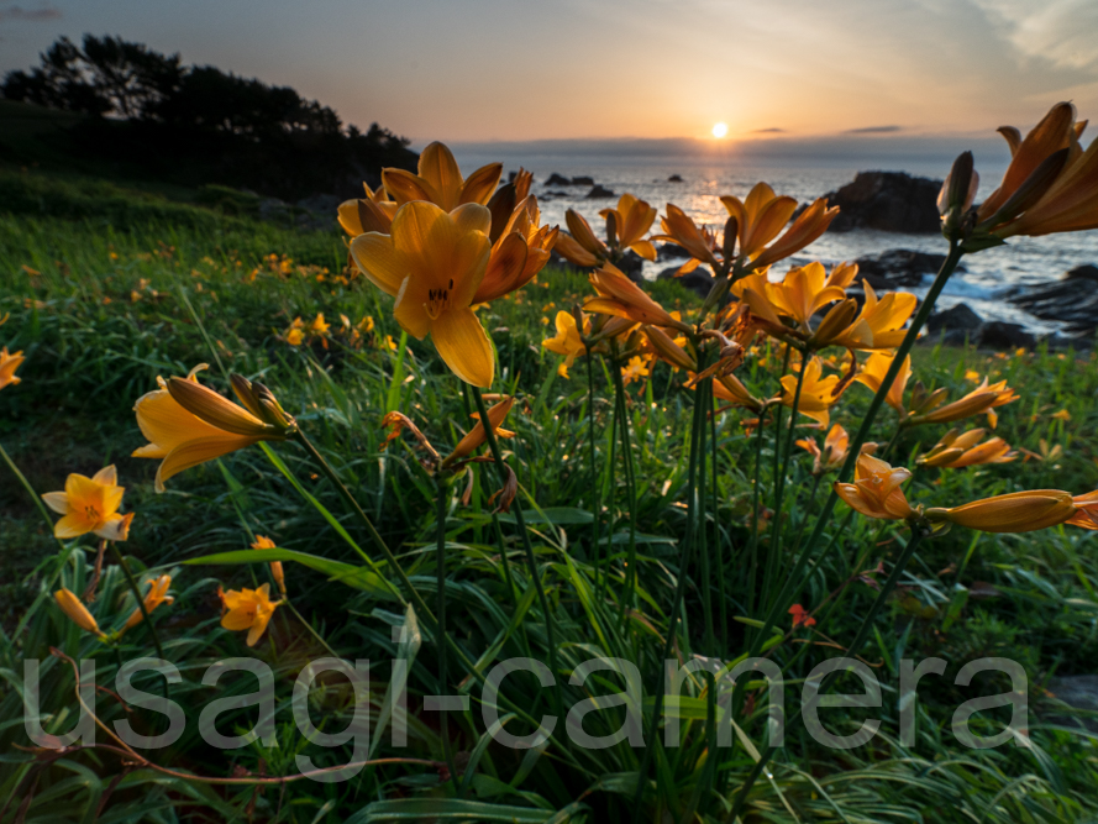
width of the green stem at (677, 602) (mm) = 7
